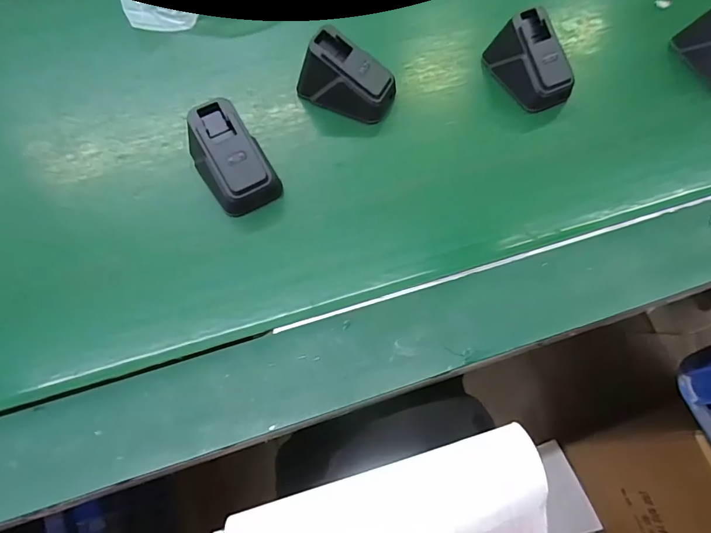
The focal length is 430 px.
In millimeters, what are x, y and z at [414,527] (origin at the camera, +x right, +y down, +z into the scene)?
(30, 134, 222)

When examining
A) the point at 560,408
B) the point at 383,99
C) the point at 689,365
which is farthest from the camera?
the point at 560,408

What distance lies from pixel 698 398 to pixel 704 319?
0.551 m

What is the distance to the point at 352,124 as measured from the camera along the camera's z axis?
12.77 inches

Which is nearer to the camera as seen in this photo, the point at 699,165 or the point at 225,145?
the point at 225,145

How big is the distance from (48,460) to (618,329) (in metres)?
1.097

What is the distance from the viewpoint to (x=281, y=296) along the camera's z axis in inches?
11.21

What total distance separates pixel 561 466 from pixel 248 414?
2.777ft

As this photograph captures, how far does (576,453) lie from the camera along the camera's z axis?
837 millimetres

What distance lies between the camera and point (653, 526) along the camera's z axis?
680mm

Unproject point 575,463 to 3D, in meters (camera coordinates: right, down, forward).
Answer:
(0.427, 0.382, 0.842)

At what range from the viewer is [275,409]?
238mm

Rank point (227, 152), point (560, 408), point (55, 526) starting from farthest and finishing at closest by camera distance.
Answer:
1. point (560, 408)
2. point (55, 526)
3. point (227, 152)

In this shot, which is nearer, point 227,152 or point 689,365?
point 227,152

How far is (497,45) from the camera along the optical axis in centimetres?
33.3

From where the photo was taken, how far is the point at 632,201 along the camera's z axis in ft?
1.036

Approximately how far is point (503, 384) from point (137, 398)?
938 millimetres

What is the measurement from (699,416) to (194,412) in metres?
0.614

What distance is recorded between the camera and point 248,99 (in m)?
0.333

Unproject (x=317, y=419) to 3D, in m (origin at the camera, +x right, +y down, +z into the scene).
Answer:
(-0.021, 0.084, 0.239)

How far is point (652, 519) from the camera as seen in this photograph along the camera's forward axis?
2.227 ft

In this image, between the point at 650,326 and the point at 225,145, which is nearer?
the point at 225,145

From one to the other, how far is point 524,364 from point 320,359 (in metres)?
0.885
